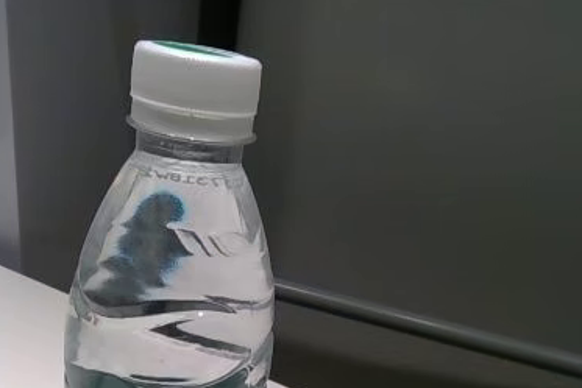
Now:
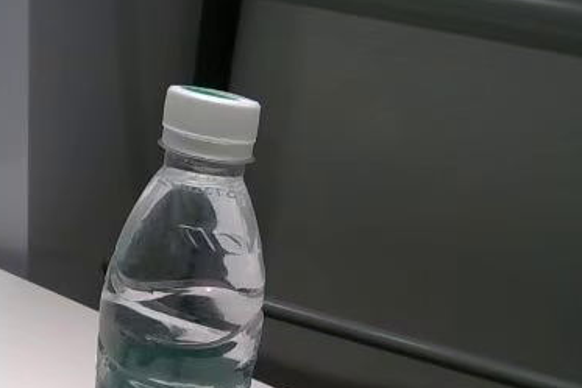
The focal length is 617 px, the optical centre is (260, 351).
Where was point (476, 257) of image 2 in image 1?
[505, 231]
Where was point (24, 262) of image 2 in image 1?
[16, 252]
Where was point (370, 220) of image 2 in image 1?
[389, 193]
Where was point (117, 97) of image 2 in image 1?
[112, 67]
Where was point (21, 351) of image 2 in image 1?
[8, 356]
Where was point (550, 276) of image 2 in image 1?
out of view
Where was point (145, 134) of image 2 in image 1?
hidden
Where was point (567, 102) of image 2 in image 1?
out of view
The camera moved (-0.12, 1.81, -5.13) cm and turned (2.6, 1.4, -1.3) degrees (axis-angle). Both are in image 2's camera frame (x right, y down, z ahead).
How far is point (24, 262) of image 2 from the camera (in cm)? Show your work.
Match in image 1: (16, 252)
Lens distortion: small
Corrected for the turn = (16, 252) rotated by (-2.6, -1.4, 1.3) degrees = (2, 274)
Shift in x = 2 - 24 = -22 px
Pixels from centre = 2 - 260 = -258 px
Depth = (focal length * move right - pixels from centre * move ahead) / shift = (617 * (-0.12) - (-258) * (-5.13)) / (-22) = (-74.04 - 1323.54) / (-22) = -1397.58 / (-22) = 63.5 cm
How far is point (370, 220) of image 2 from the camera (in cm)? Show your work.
Match in image 1: (389, 193)
Lens distortion: small
Corrected for the turn = (389, 193) rotated by (-2.6, -1.4, 1.3) degrees = (375, 226)
Shift in y = 226 - 220 = 6 px, too small to triangulate
Depth by eye ~ 86.6 cm
